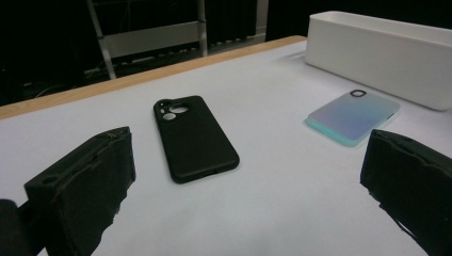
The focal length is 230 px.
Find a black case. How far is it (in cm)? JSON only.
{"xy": [199, 152], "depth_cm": 26.6}
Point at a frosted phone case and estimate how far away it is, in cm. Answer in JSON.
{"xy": [345, 120], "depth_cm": 32.1}
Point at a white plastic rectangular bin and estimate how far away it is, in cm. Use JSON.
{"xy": [391, 54], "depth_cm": 36.5}
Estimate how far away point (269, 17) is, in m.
1.566
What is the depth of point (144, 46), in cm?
170.6
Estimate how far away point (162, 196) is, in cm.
22.8
